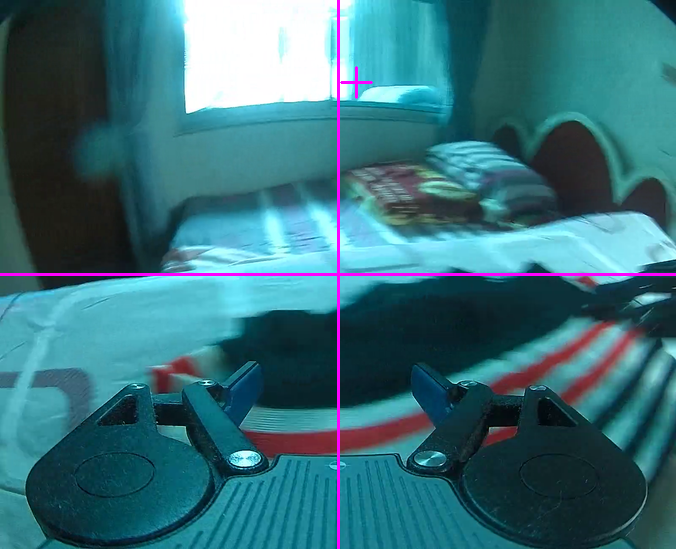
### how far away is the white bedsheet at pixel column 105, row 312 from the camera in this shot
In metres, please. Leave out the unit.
0.29

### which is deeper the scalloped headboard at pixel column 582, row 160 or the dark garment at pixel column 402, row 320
scalloped headboard

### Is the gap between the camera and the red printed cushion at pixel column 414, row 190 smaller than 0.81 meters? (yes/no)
No.

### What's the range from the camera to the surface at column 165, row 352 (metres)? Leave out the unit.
0.25

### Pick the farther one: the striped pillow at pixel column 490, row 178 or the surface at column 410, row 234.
striped pillow at pixel column 490, row 178

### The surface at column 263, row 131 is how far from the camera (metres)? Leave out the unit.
1.49

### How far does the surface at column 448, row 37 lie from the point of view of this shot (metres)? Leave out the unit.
1.37

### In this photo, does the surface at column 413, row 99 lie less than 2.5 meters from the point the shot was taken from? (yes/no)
Yes.

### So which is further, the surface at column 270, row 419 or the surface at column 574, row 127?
surface at column 574, row 127

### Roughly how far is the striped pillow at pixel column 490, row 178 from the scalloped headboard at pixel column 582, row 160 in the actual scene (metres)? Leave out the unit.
0.64

